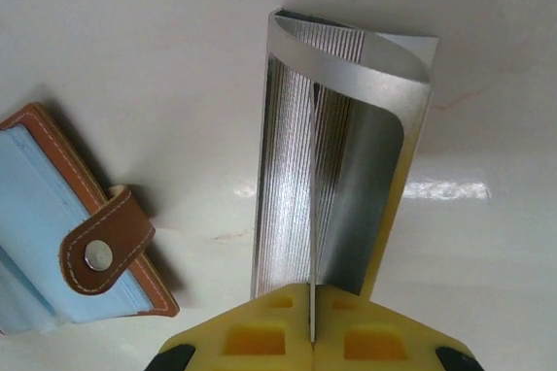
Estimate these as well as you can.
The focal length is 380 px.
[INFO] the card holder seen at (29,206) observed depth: 16.3 centimeters
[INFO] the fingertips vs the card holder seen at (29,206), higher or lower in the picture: Lower
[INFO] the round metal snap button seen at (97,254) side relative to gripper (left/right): Left
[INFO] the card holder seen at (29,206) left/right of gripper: Left
